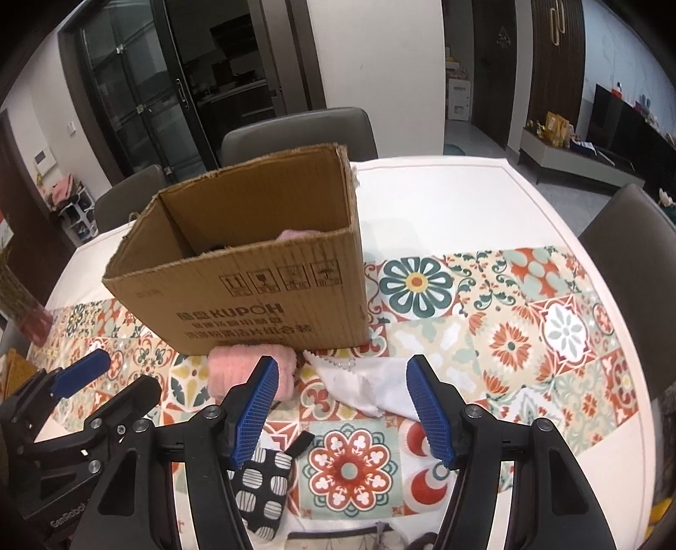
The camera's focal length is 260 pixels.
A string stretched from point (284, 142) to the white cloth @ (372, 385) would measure 54.2 cm.
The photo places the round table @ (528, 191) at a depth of 39.6 cm.
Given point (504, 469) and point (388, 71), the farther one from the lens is point (388, 71).
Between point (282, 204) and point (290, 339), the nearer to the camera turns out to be point (290, 339).
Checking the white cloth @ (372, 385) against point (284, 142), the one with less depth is the white cloth @ (372, 385).
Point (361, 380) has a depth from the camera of 23.4 cm.
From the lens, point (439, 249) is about 33.2 cm away.
